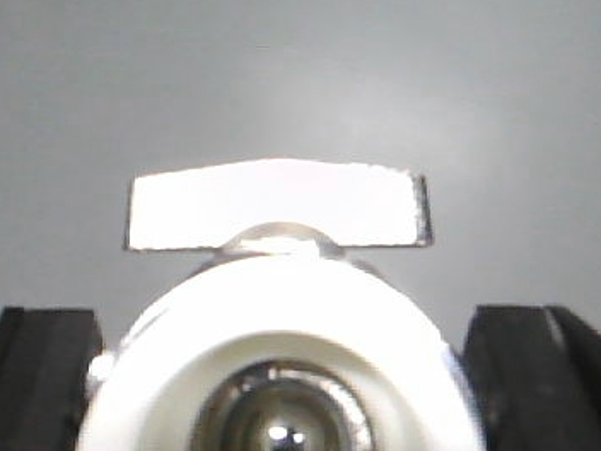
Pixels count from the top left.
**Question:** Tell me which of point (571, 415) and point (591, 210) is more distant from the lens.
A: point (591, 210)
B: point (571, 415)
**Answer:** A

**Question:** Estimate the distance that separates point (591, 210) and point (482, 87). Report lengths in feet. A rough figure will do.
**Answer:** 1 foot.

**Question:** Give the depth of point (4, 55) relative to the camera.
A: 5 feet
B: 9 feet
**Answer:** A

